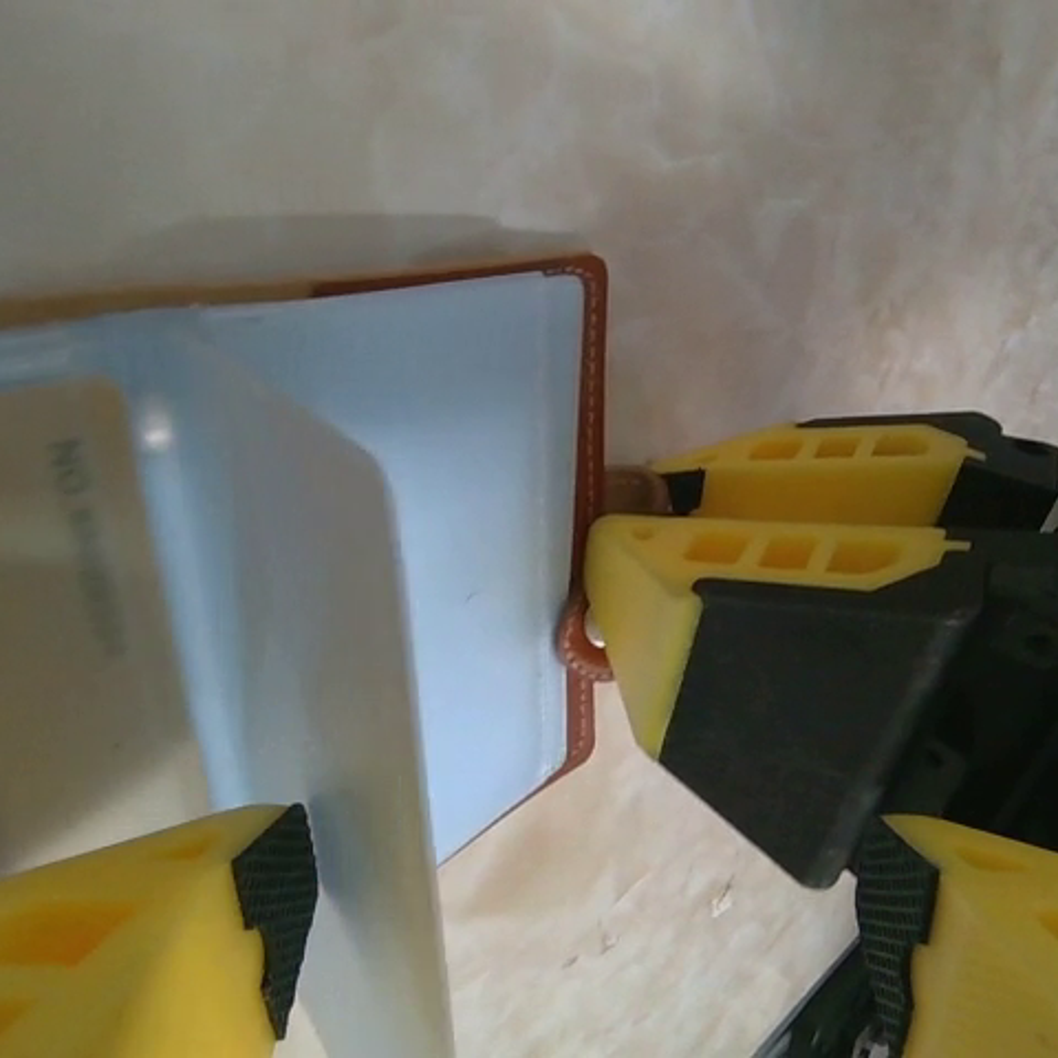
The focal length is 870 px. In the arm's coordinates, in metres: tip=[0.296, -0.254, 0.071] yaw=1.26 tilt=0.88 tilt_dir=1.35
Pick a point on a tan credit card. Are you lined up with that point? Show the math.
Tan credit card: at (12, 640)
Where the gripper would land, going straight down: (303, 682)
Offset right in the image ≈ -0.034 m
Offset up in the image ≈ 0.022 m
Image right, in the arm's axes = (cos(yaw), sin(yaw)) = (cos(1.26), sin(1.26)) = (0.306, 0.952)
Image up, in the arm's axes = (-sin(yaw), cos(yaw)) = (-0.952, 0.306)
Move = offset right × image right + offset up × image up = -0.034 × (0.306, 0.952) + 0.022 × (-0.952, 0.306) = (-0.031, -0.026) m
New position = tip + move = (0.296, -0.254) + (-0.031, -0.026) = (0.265, -0.280) m
Length of the move = √((-0.031)² + (-0.026)²) = 0.040 m
Lined up (within 0.02 m)? 0.040 ≥ 0.02, so no
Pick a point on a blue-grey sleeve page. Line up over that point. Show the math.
Blue-grey sleeve page: at (342, 662)
Where the gripper would land, going straight down: (303, 682)
Offset right in the image ≈ -0.016 m (measured parallel to the ground, though from here the point appears right of the landing spot)
Offset up in the image ≈ 0.023 m
Image right, in the arm's axes = (cos(yaw), sin(yaw)) = (cos(1.26), sin(1.26)) = (0.306, 0.952)
Image up, in the arm's axes = (-sin(yaw), cos(yaw)) = (-0.952, 0.306)
Move = offset right × image right + offset up × image up = -0.016 × (0.306, 0.952) + 0.023 × (-0.952, 0.306) = (-0.027, -0.008) m
New position = tip + move = (0.296, -0.254) + (-0.027, -0.008) = (0.269, -0.262) m
Length of the move = √((-0.027)² + (-0.008)²) = 0.028 m
Lined up already (within 0.02 m)? 0.028 ≥ 0.02, so no
